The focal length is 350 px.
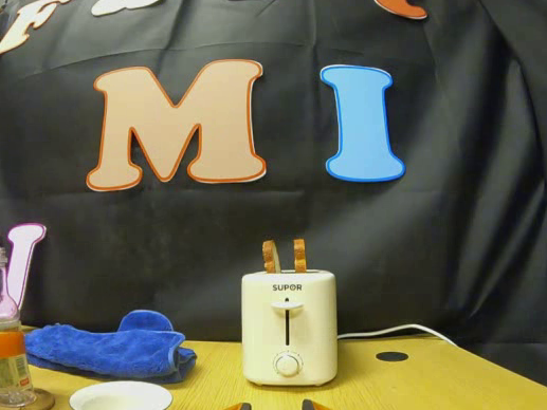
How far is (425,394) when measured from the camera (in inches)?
12.71

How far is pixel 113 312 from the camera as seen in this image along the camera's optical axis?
0.667m

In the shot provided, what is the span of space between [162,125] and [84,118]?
21.4cm

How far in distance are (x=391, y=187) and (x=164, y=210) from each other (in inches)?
18.93

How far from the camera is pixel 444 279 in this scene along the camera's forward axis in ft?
2.072

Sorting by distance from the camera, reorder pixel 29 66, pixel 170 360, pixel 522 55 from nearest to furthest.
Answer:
pixel 170 360
pixel 522 55
pixel 29 66

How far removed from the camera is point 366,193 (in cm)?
69.2

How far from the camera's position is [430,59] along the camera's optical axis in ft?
2.485

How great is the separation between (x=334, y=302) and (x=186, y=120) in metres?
0.538

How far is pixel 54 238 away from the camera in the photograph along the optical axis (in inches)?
26.58

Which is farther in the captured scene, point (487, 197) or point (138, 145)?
point (138, 145)

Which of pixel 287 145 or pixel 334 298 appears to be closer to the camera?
pixel 334 298

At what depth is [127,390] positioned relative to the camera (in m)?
0.249

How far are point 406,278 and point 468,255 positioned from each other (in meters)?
0.149

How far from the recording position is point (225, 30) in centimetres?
77.7

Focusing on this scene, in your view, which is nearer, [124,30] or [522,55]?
[522,55]

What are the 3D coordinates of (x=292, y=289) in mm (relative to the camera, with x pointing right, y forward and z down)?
(24, 410, 118)

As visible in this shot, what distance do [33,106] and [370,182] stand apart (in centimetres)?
89.0

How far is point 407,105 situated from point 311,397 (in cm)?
70.6

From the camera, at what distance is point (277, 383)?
0.392 m

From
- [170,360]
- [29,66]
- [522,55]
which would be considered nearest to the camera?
[170,360]

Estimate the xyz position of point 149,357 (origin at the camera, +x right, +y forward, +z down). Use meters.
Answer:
(-0.173, 0.398, 0.230)

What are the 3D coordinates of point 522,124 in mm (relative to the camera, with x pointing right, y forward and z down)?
(570, 625, -245)
